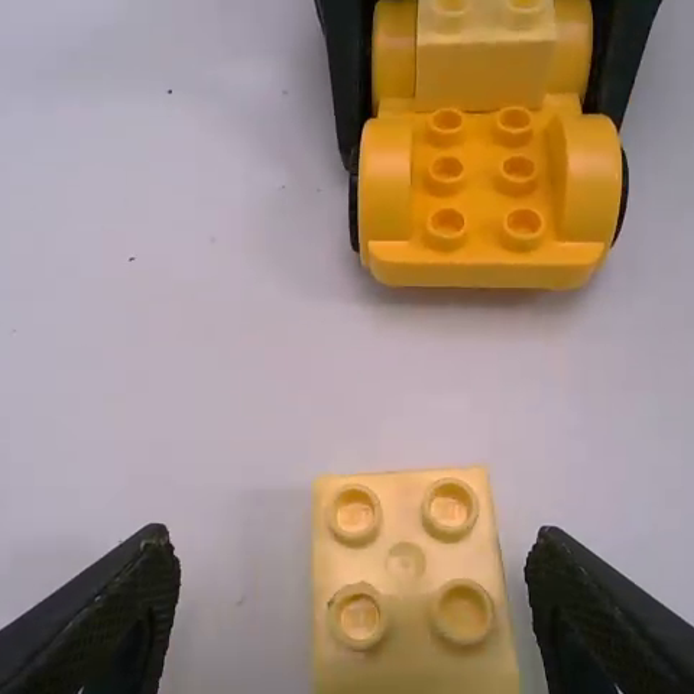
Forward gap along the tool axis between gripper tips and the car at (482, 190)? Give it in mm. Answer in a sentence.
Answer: Measured along the approach axis, the fingertips are short of the car at (482, 190) by 62 mm.
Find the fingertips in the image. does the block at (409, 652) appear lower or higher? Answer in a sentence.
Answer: The block at (409, 652) is lower in the image.
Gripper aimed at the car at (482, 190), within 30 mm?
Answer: no
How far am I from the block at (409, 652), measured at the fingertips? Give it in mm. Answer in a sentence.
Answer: The block at (409, 652) lies roughly 17 mm from the fingertips.
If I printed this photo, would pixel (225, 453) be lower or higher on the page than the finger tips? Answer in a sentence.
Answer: Pixel (225, 453) is higher in the photo.
